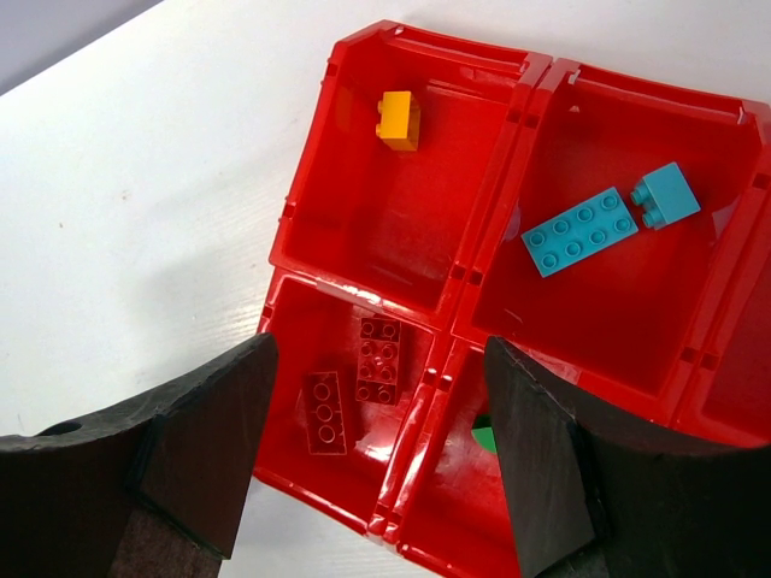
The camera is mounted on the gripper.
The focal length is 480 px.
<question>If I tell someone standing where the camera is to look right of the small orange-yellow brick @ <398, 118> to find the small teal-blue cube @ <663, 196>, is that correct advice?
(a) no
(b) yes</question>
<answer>(b)</answer>
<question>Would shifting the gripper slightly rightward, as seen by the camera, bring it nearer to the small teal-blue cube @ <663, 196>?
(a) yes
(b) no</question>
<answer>(a)</answer>
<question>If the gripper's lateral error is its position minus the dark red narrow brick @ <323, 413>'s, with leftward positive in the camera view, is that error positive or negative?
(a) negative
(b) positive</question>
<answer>(a)</answer>
